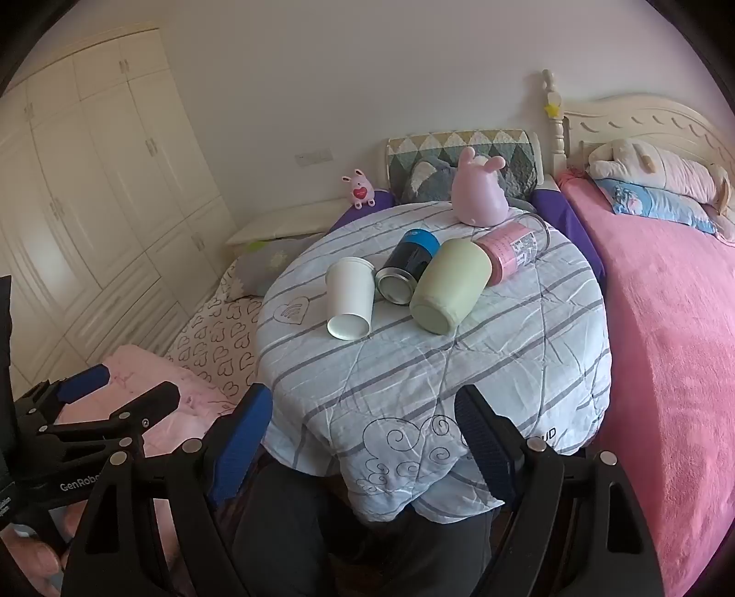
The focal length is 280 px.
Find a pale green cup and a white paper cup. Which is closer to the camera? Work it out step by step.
Pale green cup: at (453, 283), depth ≈ 30.3 cm
White paper cup: at (350, 278), depth ≈ 35.6 cm
Depths: 30.3 < 35.6
Closer: pale green cup
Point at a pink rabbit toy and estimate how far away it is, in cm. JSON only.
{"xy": [478, 198], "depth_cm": 45.5}
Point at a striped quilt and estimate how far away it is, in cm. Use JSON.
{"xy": [366, 411], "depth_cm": 27.9}
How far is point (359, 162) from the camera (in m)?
1.40
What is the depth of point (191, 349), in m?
1.21
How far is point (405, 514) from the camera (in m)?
0.35
